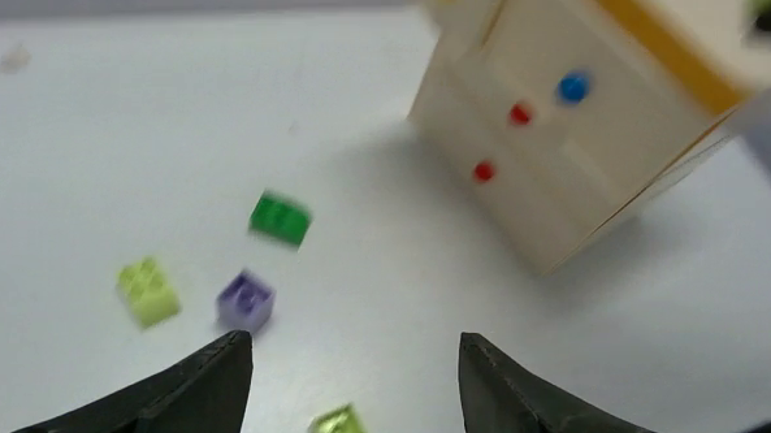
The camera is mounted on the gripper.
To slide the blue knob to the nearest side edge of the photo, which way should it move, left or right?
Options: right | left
right
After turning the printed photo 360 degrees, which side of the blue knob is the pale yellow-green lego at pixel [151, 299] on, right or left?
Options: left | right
left
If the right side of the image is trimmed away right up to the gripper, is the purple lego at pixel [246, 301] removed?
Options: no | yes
no
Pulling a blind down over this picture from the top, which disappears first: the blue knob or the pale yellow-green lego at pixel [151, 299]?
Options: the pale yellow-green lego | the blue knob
the blue knob
